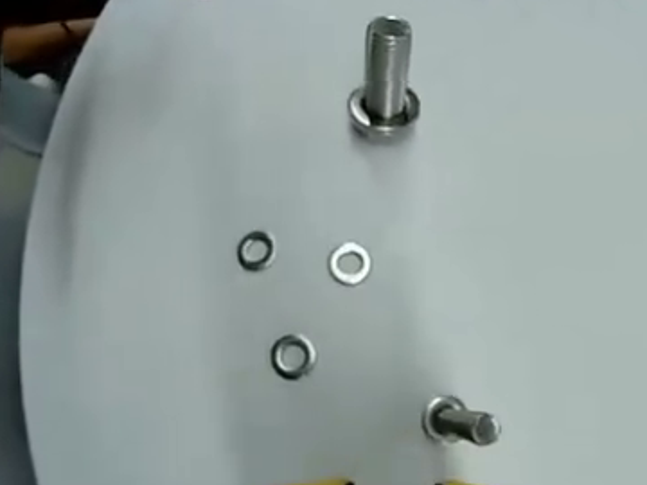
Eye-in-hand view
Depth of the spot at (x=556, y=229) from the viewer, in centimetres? Somewhere near 16.6 centimetres.
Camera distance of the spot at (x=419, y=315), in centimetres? It's about 15.7 centimetres away.
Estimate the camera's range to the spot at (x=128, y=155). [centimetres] About 21.7 centimetres from the camera.
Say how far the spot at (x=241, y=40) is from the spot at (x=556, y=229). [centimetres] Estimated: 24.0 centimetres.
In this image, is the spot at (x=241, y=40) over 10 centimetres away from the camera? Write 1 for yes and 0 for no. 1
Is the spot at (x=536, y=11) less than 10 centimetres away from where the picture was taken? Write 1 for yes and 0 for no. 0
